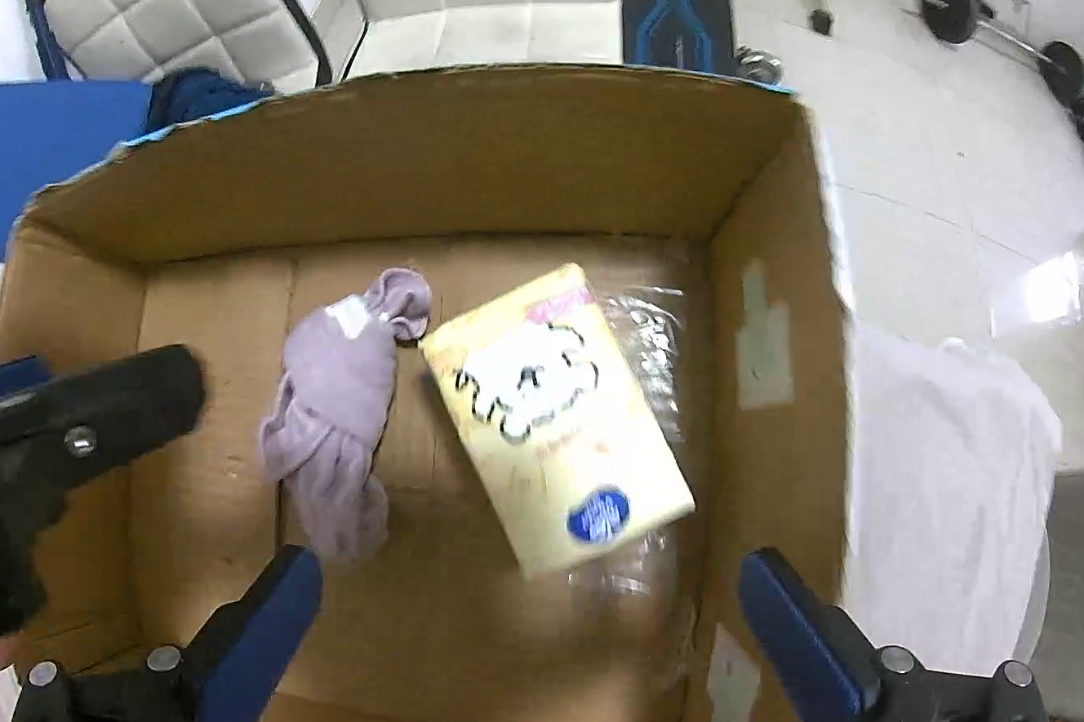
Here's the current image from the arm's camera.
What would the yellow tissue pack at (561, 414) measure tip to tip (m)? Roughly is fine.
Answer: Approx. 0.08 metres.
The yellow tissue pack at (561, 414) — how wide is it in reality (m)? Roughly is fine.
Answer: Approx. 0.06 metres.
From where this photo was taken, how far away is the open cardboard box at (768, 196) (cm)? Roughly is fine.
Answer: Approx. 13 centimetres.
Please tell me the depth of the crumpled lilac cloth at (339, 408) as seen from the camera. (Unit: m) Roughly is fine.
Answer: Approx. 0.17 metres.
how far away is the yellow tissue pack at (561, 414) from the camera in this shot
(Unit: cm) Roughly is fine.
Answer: Approx. 15 centimetres.
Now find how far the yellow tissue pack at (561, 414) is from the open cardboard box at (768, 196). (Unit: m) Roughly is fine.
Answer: Approx. 0.09 metres.
